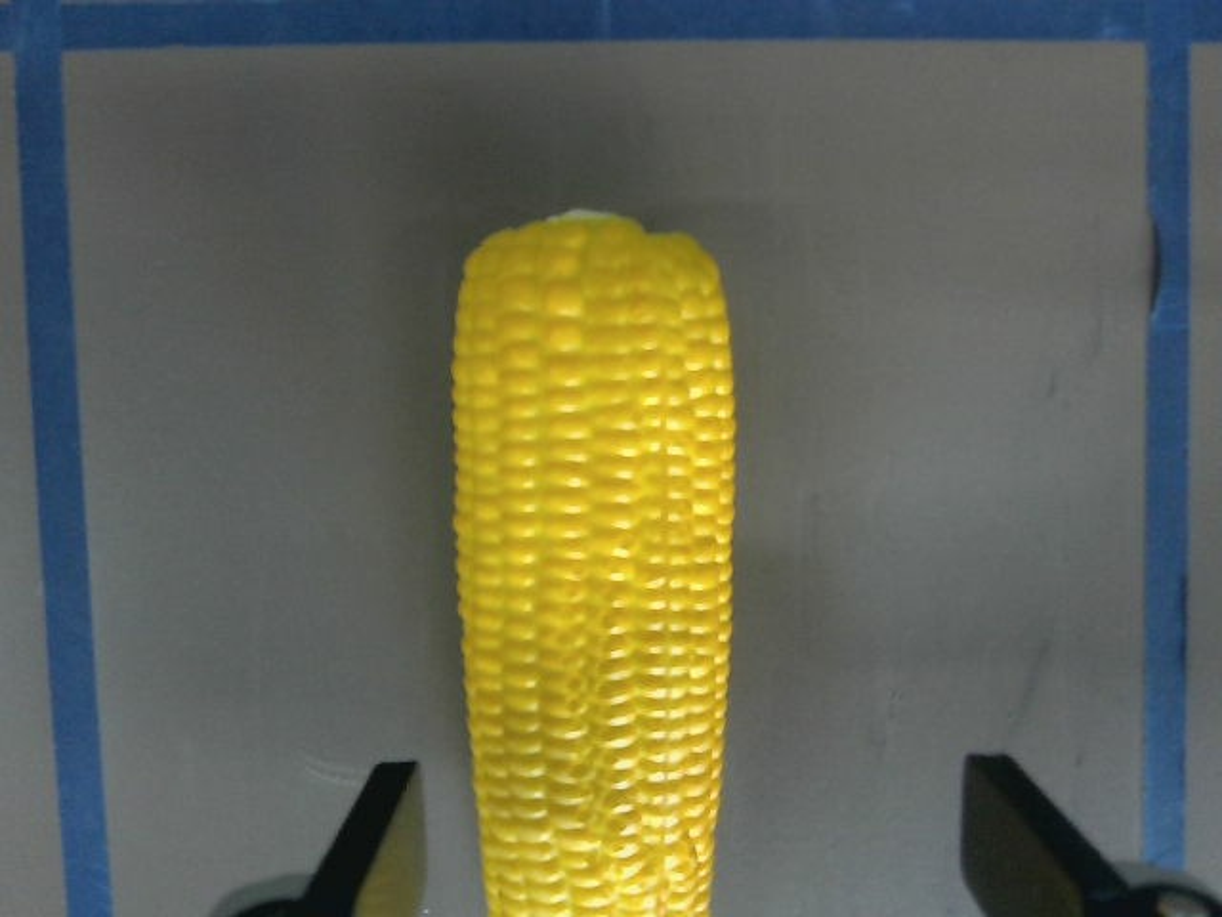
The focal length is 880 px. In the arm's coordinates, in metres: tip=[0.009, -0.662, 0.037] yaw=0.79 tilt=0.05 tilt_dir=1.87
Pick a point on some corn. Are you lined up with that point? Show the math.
Corn: at (592, 342)
Going straight down, the gripper lands at: (684, 778)
Offset right in the image ~ -0.017 m
Offset up in the image ~ 0.078 m
Image right, in the arm's axes = (cos(yaw), sin(yaw)) = (cos(0.79), sin(0.79)) = (0.704, 0.710)
Image up, in the arm's axes = (-sin(yaw), cos(yaw)) = (-0.710, 0.704)
Move = offset right * image right + offset up * image up = -0.017 * (0.704, 0.710) + 0.078 * (-0.710, 0.704) = (-0.067, 0.043) m
New position = tip + move = (0.009, -0.662) + (-0.067, 0.043) = (-0.058, -0.619) m
Length of the move = sqrt((-0.067)**2 + 0.043**2) = 0.080 m
Lined up (within 0.02 m)? 0.080 >= 0.02, so no
